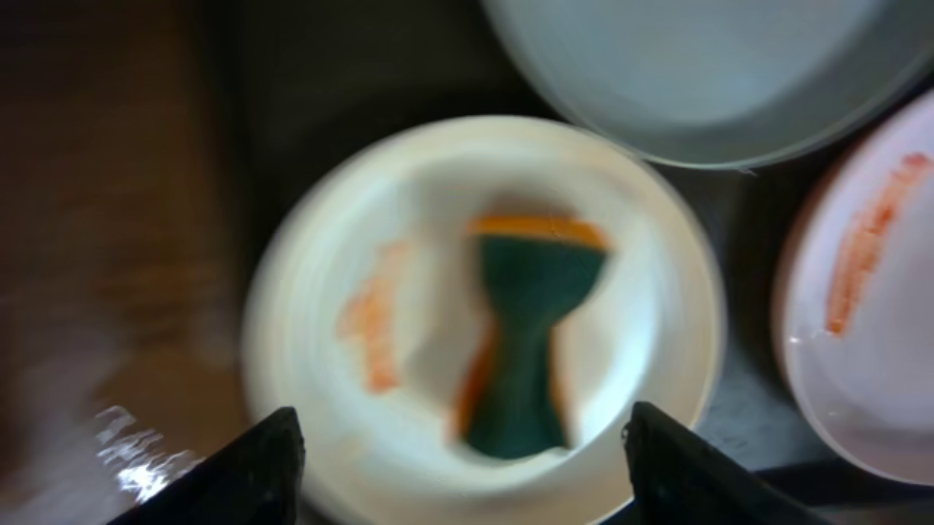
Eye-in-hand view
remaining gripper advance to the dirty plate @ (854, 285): 122 millimeters
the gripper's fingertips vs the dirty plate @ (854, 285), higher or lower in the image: lower
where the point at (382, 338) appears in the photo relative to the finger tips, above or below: above
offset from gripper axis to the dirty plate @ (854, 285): 181 millimeters right; 33 millimeters down
